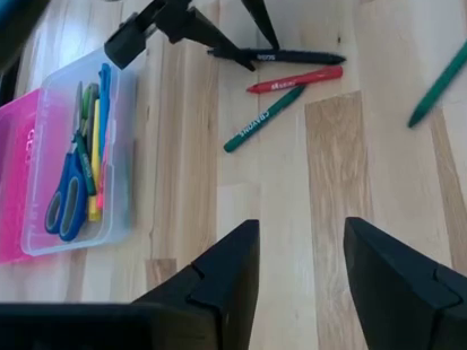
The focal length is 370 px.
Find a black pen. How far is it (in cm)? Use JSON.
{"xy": [269, 55], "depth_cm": 32.3}
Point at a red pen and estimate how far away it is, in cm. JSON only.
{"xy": [331, 72], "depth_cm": 29.0}
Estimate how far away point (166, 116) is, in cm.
37.8
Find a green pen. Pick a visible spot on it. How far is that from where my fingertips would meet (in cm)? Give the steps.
Where the fingertips would meet: at (304, 237), depth ≈ 11.0 cm
Green pen: at (284, 102), depth ≈ 30.5 cm
Ahead = object depth - fingertip depth = 30.5 - 11.0 = 19.5 cm
Right of the fingertips ≈ 0.2 cm
Down from the fingertips ≈ -7.9 cm
Total distance = sqrt(ahead^2 + right^2 + down^2) = sqrt(19.5^2 + 0.2^2 + (-7.9)^2) = 21.0 cm
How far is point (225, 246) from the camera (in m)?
0.084
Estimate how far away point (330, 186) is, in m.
0.271
